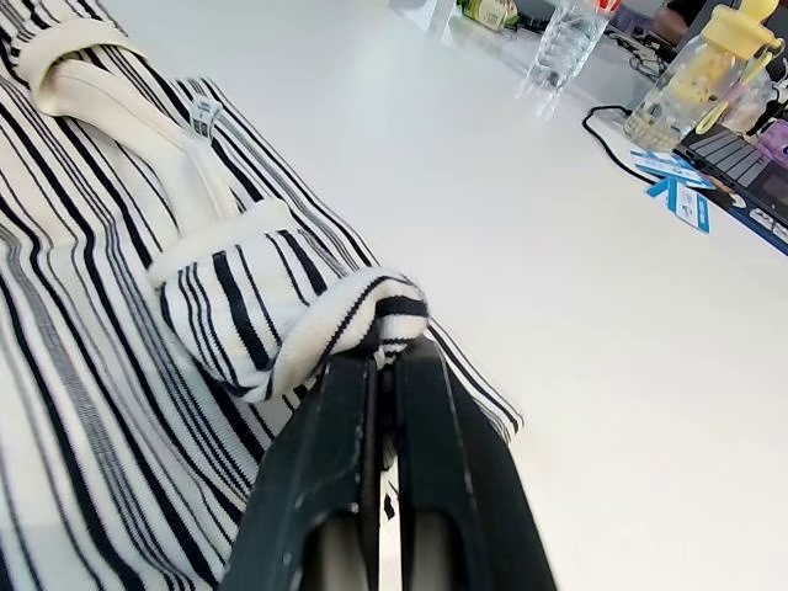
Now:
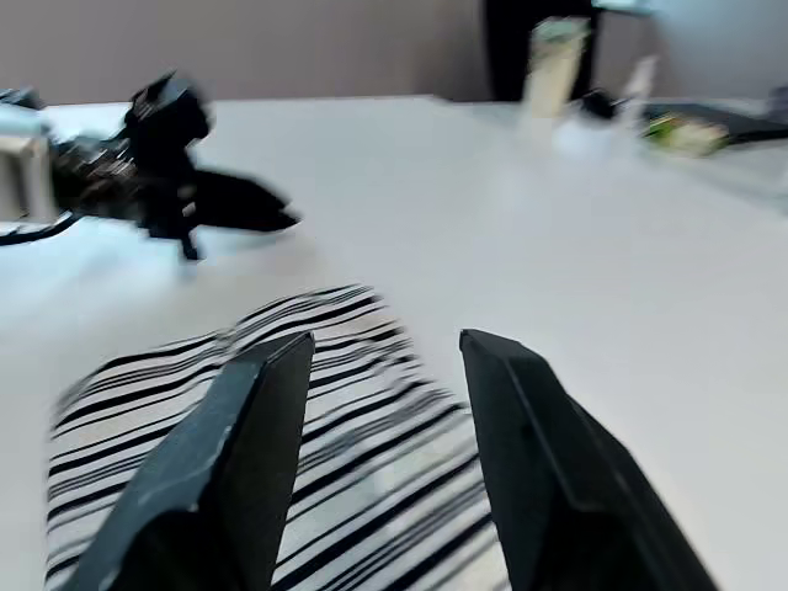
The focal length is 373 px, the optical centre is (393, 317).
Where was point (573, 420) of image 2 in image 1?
on the gripper
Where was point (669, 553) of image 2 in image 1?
on the gripper
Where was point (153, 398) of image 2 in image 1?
out of view
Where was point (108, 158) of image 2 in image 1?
out of view
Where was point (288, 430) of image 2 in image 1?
on the gripper
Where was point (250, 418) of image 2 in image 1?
on the gripper
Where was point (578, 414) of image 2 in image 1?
on the gripper
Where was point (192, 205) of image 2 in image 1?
out of view
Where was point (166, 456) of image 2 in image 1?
on the gripper
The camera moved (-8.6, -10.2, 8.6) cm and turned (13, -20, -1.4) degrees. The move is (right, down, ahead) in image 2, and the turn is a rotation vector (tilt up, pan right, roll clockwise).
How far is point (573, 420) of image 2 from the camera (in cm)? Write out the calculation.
Same point in image 1: it moves with the camera, so can't triangulate
Depth ≈ 6.1 cm
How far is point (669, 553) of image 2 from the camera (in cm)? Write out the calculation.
Same point in image 1: it moves with the camera, so can't triangulate
Depth ≈ 4.5 cm
